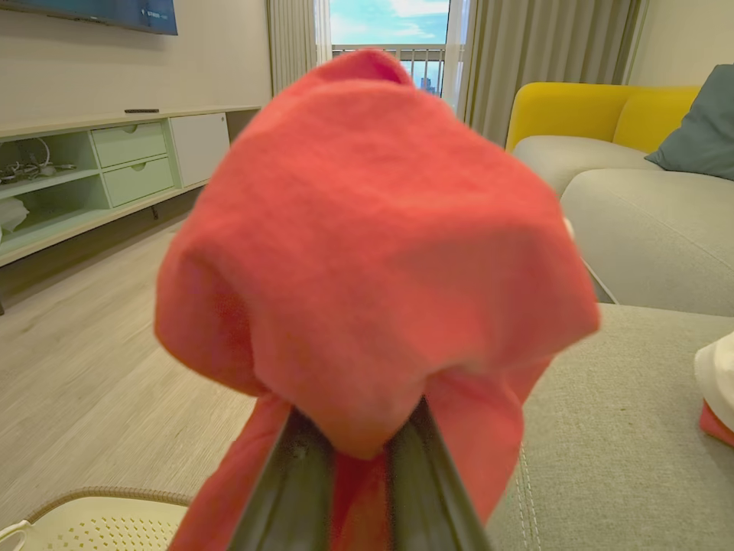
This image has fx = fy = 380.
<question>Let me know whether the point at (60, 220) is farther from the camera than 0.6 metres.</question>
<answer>yes</answer>
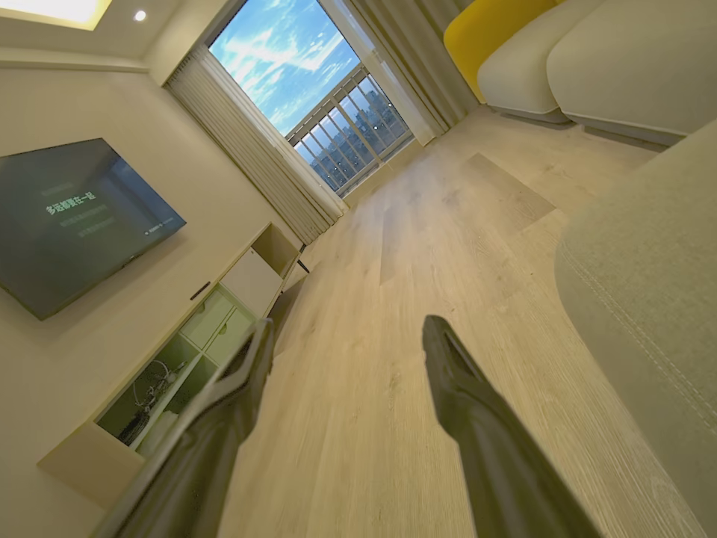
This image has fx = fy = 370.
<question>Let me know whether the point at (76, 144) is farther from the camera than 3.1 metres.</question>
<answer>no</answer>
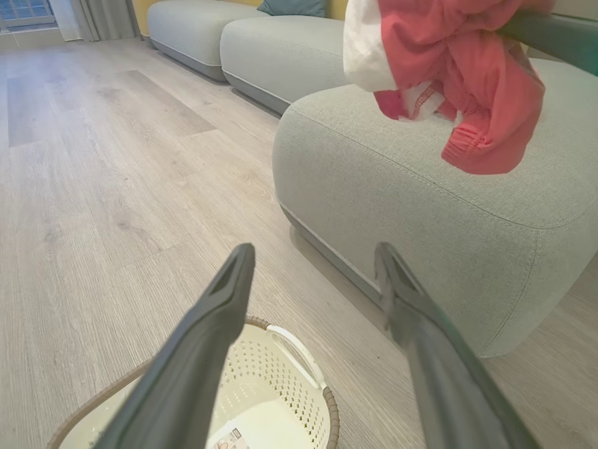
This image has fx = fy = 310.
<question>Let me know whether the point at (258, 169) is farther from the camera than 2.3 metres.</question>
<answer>no</answer>
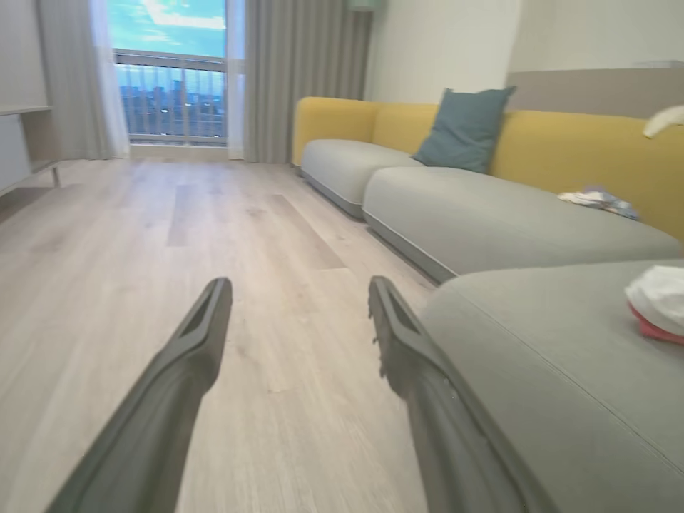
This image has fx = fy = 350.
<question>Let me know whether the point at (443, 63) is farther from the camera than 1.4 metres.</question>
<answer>yes</answer>
